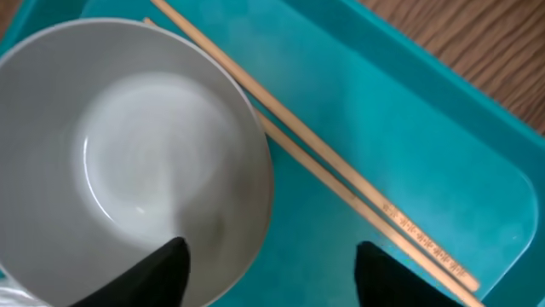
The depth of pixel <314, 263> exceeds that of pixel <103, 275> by 24 millimetres.
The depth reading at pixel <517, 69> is 146 millimetres.
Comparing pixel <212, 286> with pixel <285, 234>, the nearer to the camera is pixel <212, 286>.
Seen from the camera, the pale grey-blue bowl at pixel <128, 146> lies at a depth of 151 millimetres.
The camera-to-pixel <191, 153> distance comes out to 151 millimetres.
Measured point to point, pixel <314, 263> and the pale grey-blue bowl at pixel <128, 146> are 124 millimetres apart.
